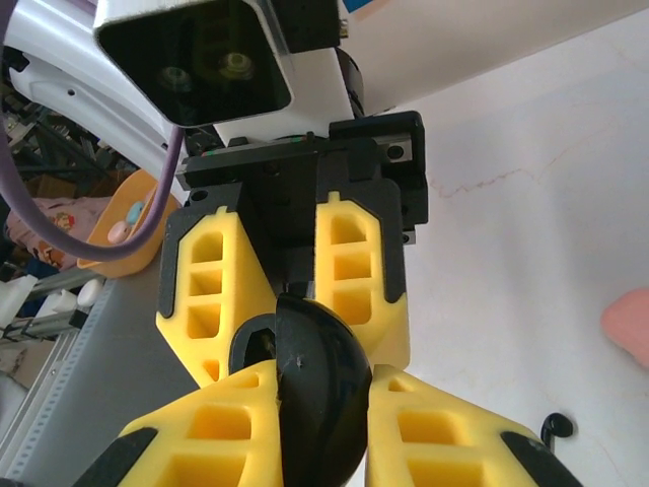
Q: Is 0.4m more than the distance from the fingertips to the pink blob located at (x=628, y=326)? True or false?
A: true
Q: what depth is the lid located at (x=319, y=391) at
A: 0.074m
